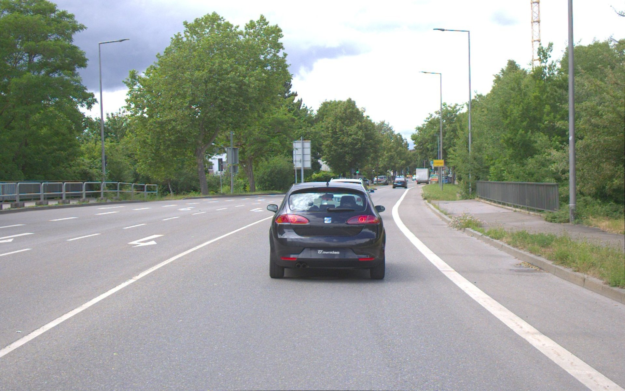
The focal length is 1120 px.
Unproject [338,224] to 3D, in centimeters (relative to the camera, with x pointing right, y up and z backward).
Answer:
(39, -46, -1552)

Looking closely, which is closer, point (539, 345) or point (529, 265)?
point (539, 345)

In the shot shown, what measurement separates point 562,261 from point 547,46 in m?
43.4

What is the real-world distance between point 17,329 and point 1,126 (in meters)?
50.7

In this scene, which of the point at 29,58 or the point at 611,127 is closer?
the point at 611,127

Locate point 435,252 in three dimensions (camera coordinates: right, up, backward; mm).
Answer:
(2429, -1176, -21648)

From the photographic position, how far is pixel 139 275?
1639cm

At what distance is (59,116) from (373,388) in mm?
50924

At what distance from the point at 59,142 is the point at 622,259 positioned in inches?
2107

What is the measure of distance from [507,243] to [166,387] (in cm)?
1724

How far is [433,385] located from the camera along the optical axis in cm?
810

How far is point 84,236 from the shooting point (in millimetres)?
26022

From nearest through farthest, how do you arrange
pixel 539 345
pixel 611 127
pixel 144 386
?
pixel 144 386, pixel 539 345, pixel 611 127

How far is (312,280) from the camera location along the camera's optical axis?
15994 mm

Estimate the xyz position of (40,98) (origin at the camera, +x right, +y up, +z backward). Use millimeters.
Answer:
(-15165, 5178, -62594)

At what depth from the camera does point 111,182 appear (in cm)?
6752

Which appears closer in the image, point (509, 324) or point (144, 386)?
point (144, 386)

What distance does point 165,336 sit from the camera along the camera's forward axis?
10.3m

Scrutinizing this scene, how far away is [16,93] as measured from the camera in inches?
2367

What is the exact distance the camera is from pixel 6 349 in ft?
31.1

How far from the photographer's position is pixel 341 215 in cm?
1554

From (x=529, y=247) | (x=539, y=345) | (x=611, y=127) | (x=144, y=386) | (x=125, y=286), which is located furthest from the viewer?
(x=611, y=127)

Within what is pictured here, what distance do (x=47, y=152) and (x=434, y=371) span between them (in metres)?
57.5
